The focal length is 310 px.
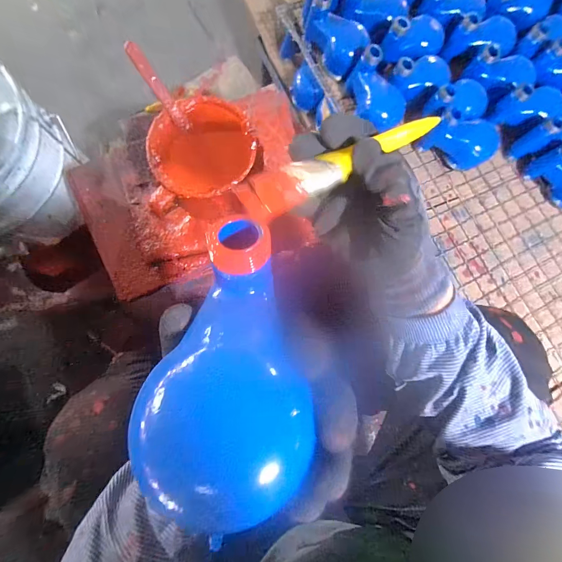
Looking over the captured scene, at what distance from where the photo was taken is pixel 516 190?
2.037 ft

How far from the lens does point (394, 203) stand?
19.2 centimetres

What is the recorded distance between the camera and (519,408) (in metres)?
0.24

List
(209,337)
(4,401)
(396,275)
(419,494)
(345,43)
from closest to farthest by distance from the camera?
(209,337), (396,275), (419,494), (345,43), (4,401)

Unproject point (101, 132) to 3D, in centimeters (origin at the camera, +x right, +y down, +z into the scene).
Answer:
(-46.9, -38.9, 80.1)

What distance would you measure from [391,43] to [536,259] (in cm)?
49.6

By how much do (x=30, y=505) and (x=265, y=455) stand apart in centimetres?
59.7

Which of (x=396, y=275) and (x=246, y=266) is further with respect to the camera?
(x=396, y=275)

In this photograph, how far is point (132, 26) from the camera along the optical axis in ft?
2.69

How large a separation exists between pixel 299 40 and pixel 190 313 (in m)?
0.68

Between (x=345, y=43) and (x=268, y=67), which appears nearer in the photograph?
(x=345, y=43)

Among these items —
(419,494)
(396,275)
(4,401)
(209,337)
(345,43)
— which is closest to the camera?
(209,337)

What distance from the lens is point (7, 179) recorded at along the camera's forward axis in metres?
0.45

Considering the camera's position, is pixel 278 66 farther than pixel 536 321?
Yes

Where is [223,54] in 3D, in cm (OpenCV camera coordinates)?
(-16.6, -65.3, 88.4)

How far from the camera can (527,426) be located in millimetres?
244

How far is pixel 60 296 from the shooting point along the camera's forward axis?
564 mm

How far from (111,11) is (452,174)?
36.89 inches

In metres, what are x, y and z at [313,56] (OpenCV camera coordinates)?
(0.065, -0.446, 0.611)

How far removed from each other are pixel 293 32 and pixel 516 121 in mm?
473

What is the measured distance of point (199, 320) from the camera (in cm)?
15.7

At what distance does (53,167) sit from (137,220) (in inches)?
8.06

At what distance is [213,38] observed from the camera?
0.87 meters
